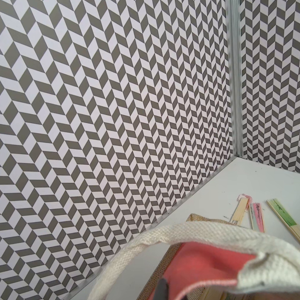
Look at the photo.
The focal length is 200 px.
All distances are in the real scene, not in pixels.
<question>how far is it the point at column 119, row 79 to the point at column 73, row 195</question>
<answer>29 cm</answer>
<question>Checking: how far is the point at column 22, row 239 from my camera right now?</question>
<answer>43 cm</answer>
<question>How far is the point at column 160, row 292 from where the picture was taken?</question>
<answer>7 cm</answer>
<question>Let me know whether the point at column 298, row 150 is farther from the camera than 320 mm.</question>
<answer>yes</answer>
